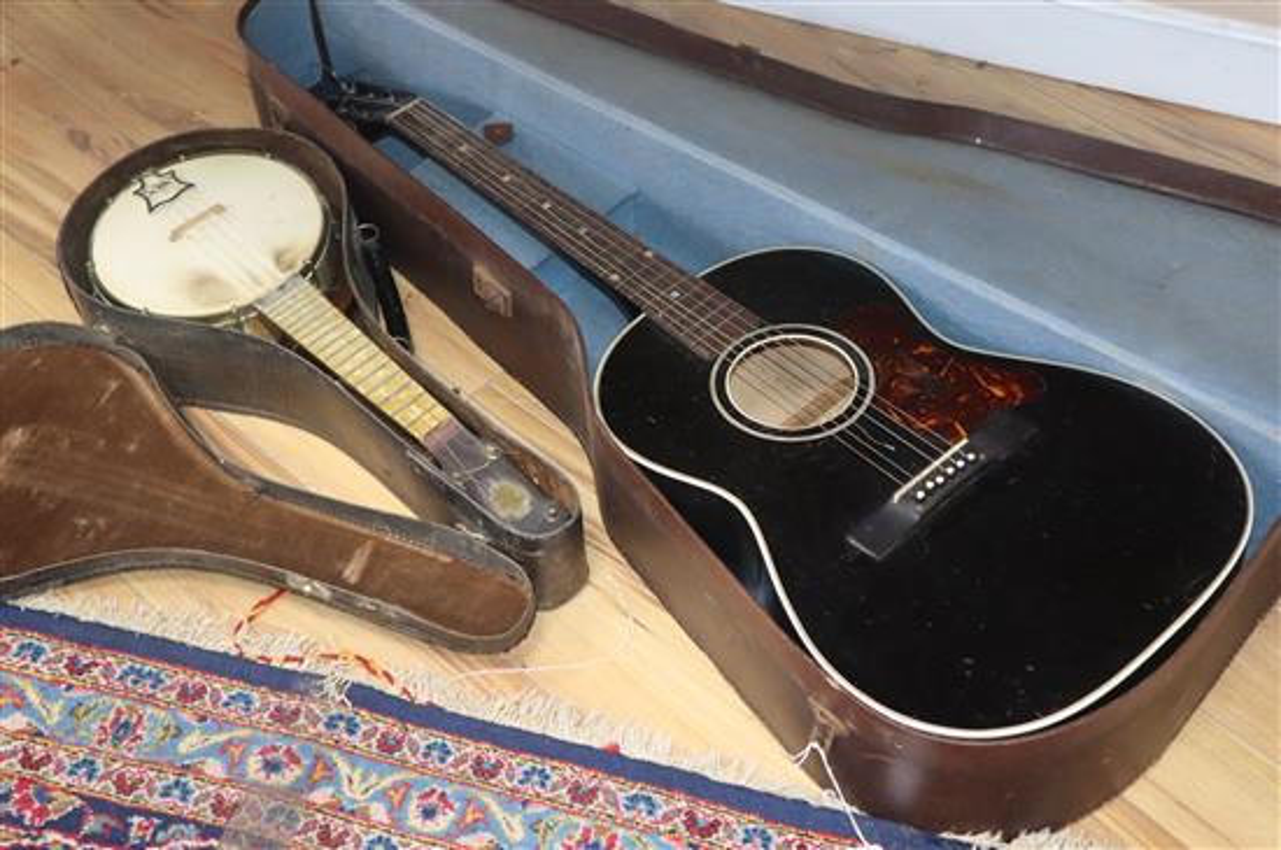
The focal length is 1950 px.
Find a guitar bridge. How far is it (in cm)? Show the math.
Pixel: (939, 485)
Edges: (855, 548), (1023, 418)
Size in pixels = sqrt((1023 - 855)^2 + (548 - 418)^2) = 212 px
True size ≈ 17.0 cm
Distance from the camera = focal length * true size / size in pixels = 1950 * 17.0 / 212 = 156.4 cm
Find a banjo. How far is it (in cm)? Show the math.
Pixel: (275, 292)
Edges: (131, 180), (560, 520)
Size in pixels = sqrt((560 - 131)^2 + (520 - 180)^2) = 547 px
True size ≈ 50.9 cm
Distance from the camera = focal length * true size / size in pixels = 1950 * 50.9 / 547 = 181.5 cm
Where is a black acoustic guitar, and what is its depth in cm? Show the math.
Pixel: (888, 464)
Edges: (329, 94), (1175, 639)
Size in pixels = sqrt((1175 - 329)^2 + (639 - 94)^2) = 1006 px
True size ≈ 80.8 cm
Distance from the camera = focal length * true size / size in pixels = 1950 * 80.8 / 1006 = 156.6 cm
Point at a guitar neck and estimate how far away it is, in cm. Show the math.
Pixel: (581, 236)
Edges: (399, 110), (734, 338)
Size in pixels = sqrt((734 - 399)^2 + (338 - 110)^2) = 405 px
True size ≈ 37.0 cm
Distance from the camera = focal length * true size / size in pixels = 1950 * 37.0 / 405 = 178.1 cm
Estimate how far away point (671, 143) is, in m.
1.847
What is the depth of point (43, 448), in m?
1.728
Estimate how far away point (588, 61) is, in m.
1.971
